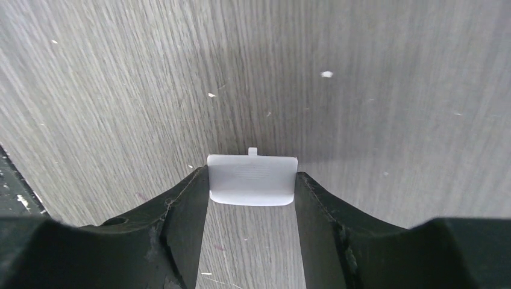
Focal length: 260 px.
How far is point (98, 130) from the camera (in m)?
0.15
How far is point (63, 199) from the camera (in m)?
0.17
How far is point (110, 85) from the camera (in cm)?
13.5
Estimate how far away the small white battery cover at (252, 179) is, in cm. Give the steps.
True size ≈ 3.4 cm
Edge pixels: (252, 147), (252, 205)
Size in the image = 205 - 147 = 58 px
Distance from the camera = focal length * true size / size in the image = 260 * 3.4 / 58 = 15.2 cm
